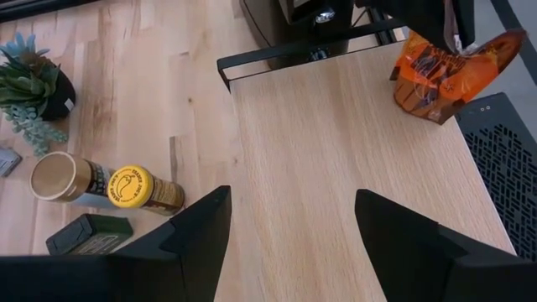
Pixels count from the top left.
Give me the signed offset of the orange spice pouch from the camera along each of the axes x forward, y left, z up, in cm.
19.5, -12.5, 5.4

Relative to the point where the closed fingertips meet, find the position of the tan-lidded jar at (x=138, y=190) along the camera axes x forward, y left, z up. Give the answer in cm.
18.9, 15.5, -2.2

